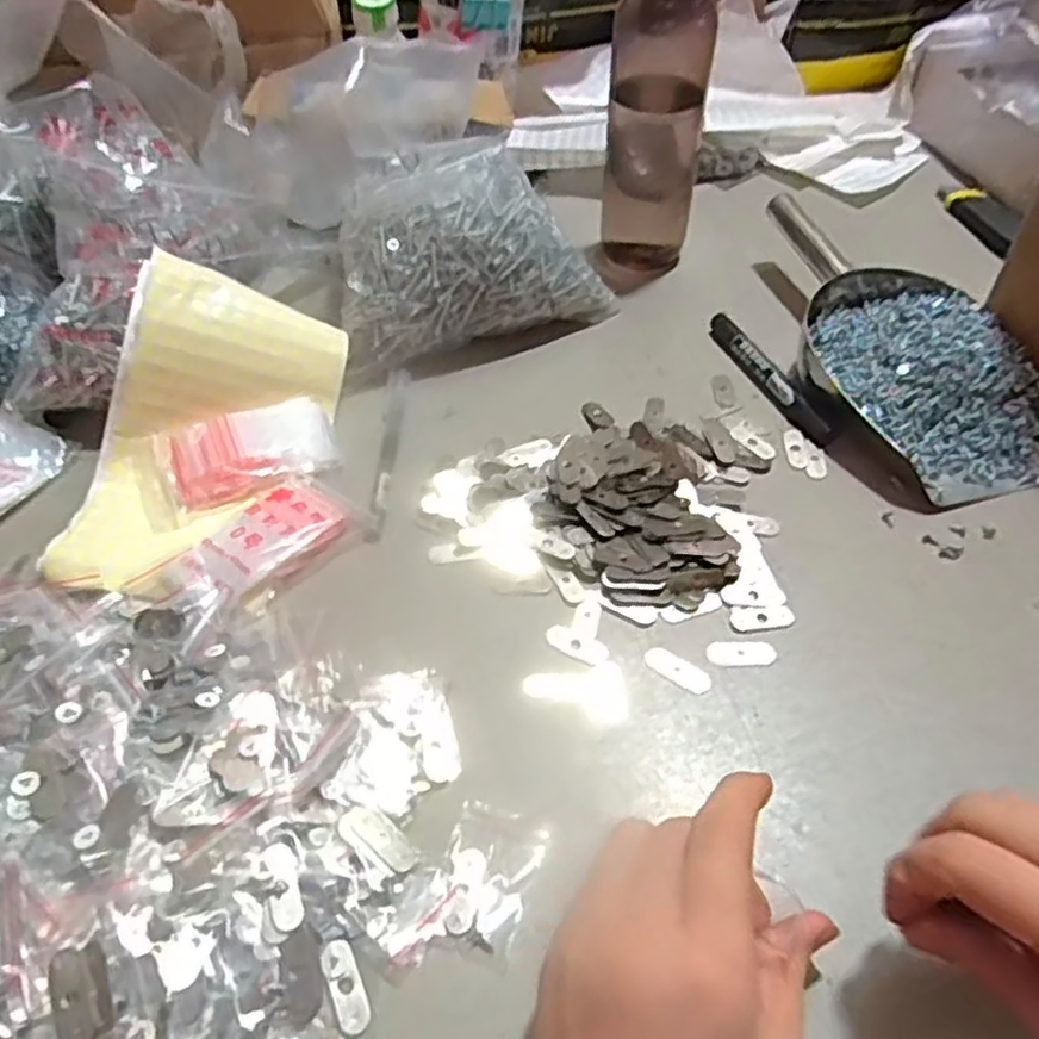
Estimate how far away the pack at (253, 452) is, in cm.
50.2
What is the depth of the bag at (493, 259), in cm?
58.3
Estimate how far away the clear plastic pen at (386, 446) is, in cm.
51.8
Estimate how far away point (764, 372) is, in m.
0.556
